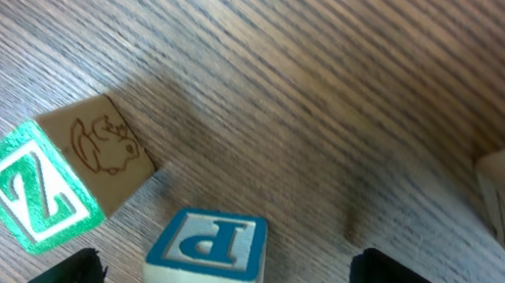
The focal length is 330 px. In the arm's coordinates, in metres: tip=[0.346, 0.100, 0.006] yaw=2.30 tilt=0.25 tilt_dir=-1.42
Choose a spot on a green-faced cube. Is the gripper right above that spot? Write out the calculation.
Green-faced cube: at (60, 173)
Going straight down, the gripper lands at: (229, 266)
Gap right in the picture: about -0.037 m
Gap up in the picture: about 0.032 m
Picture right, in the arm's axes = (cos(yaw), sin(yaw)) = (cos(2.30), sin(2.30)) = (-0.666, 0.746)
Picture up, in the arm's axes = (-sin(yaw), cos(yaw)) = (-0.746, -0.666)
Move = gap right * picture right + gap up * picture up = -0.037 * (-0.666, 0.746) + 0.032 * (-0.746, -0.666) = (0.001, -0.049) m
Target = tip + move = (0.346, 0.100) + (0.001, -0.049) = (0.347, 0.051) m
Length of the move = sqrt(0.001^2 + (-0.049)^2) = 0.049 m
Lined up (within 0.02 m)? 0.049 >= 0.02, so no
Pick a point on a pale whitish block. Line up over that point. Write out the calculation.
Pale whitish block: at (203, 269)
Going straight down, the gripper lands at: (229, 266)
Gap right in the picture: about -0.004 m
Gap up in the picture: about 0.008 m
Picture right, in the arm's axes = (cos(yaw), sin(yaw)) = (cos(2.30), sin(2.30)) = (-0.666, 0.746)
Picture up, in the arm's axes = (-sin(yaw), cos(yaw)) = (-0.746, -0.666)
Move = gap right * picture right + gap up * picture up = -0.004 * (-0.666, 0.746) + 0.008 * (-0.746, -0.666) = (-0.003, -0.008) m
Target = tip + move = (0.346, 0.100) + (-0.003, -0.008) = (0.343, 0.092) m
Length of the move = sqrt((-0.003)^2 + (-0.008)^2) = 0.009 m
Already lined up (within 0.02 m)? 0.009 < 0.02, so yes
